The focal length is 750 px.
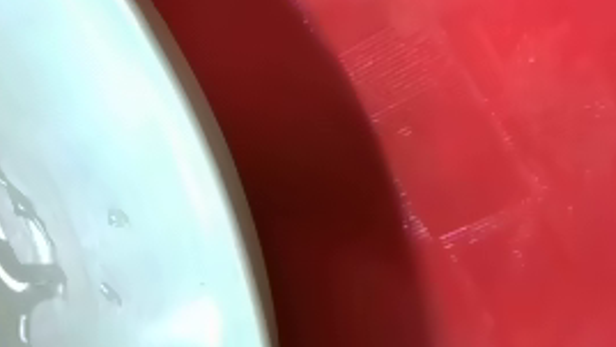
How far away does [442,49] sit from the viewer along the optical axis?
0.087m

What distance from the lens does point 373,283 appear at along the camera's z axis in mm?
97

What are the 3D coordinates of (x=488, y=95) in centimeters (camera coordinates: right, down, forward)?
(2.1, -0.9, 8.7)

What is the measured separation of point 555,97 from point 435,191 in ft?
0.058

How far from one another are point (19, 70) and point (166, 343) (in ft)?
0.138

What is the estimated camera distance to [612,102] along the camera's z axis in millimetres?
83

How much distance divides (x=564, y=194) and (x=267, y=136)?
36mm

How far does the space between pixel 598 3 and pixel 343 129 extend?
0.032 metres

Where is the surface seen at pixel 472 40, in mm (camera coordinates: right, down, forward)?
(19, -15, 86)

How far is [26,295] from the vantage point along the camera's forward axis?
4.25 inches

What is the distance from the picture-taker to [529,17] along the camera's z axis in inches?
3.29

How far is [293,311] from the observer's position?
3.97 inches

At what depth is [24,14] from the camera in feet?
0.312

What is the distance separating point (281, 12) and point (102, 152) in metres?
0.030

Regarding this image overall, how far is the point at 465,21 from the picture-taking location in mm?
86

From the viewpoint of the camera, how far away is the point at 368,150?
9.3 cm

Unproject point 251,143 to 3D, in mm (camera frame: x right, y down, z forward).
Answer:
(-7, -4, 97)
